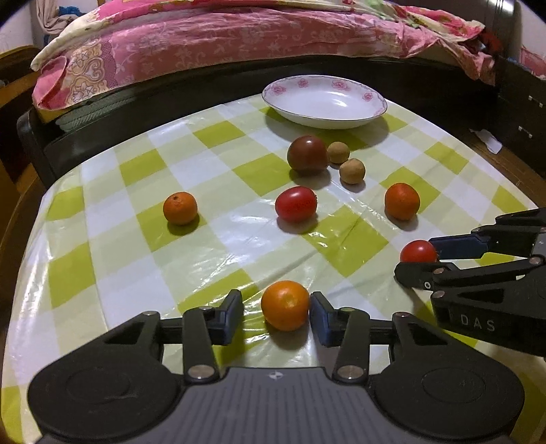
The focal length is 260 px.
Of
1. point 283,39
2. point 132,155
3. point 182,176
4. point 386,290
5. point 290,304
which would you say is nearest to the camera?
point 290,304

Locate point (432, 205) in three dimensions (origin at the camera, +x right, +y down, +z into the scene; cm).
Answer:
(16.5, -3.3, 23.0)

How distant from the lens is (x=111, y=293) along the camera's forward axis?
170 millimetres

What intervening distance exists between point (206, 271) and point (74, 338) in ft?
0.417

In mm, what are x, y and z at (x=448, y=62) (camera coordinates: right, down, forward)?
(609, -613, 575)

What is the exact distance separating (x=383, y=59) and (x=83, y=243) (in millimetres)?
698

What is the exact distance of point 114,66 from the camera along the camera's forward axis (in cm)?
26.2

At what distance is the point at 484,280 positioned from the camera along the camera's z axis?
9.7 cm

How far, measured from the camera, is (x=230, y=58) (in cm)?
34.3

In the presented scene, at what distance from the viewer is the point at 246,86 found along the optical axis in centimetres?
38.3

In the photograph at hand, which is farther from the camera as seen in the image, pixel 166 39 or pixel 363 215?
pixel 166 39

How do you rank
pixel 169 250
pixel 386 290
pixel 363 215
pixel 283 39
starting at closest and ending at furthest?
pixel 386 290 < pixel 169 250 < pixel 363 215 < pixel 283 39

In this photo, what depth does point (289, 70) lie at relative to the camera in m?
0.397

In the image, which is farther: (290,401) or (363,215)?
(363,215)

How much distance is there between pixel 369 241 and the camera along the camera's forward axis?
0.672ft

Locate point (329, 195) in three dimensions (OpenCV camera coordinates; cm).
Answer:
(5.2, -4.0, 24.1)

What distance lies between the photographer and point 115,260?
0.190m

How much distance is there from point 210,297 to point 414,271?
0.145m

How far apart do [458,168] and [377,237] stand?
19.4 cm

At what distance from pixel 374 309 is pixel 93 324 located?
0.212m

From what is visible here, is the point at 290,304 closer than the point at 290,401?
No

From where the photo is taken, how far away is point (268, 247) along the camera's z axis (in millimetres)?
203

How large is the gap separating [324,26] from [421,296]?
0.502 m
